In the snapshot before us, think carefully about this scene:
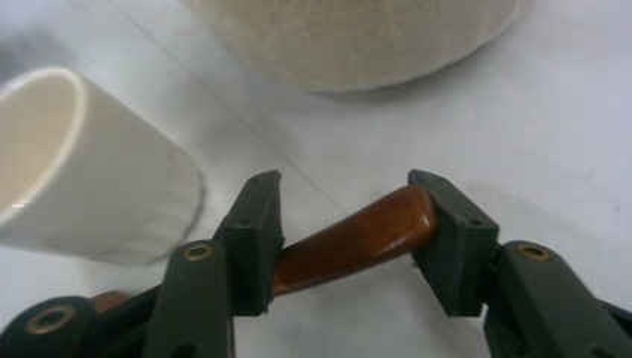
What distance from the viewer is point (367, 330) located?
0.377ft

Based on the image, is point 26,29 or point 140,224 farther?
point 26,29

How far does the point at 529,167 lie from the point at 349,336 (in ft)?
0.295

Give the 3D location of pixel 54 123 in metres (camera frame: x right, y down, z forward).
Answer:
(-0.108, -0.023, 0.133)

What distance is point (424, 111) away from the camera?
0.140 m

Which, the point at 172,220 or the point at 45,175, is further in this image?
the point at 172,220

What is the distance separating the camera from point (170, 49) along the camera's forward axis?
0.717 feet

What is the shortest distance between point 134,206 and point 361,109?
0.103 m

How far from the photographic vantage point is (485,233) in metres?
0.069

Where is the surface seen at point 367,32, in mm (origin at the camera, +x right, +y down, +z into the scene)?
(16, -45, 100)

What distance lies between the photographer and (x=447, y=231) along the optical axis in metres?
0.074

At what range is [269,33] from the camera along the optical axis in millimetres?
108

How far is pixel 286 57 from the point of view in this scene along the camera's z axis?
11.9 cm

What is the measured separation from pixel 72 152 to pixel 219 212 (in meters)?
0.068

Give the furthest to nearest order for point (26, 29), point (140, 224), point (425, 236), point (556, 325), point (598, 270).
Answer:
point (26, 29) > point (140, 224) > point (598, 270) > point (425, 236) > point (556, 325)

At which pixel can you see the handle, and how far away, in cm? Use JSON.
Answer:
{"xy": [358, 239], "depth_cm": 8.4}

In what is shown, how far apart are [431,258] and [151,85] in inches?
8.04

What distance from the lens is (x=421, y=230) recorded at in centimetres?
7.9

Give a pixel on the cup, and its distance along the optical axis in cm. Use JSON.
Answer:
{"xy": [81, 172], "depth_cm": 9.9}
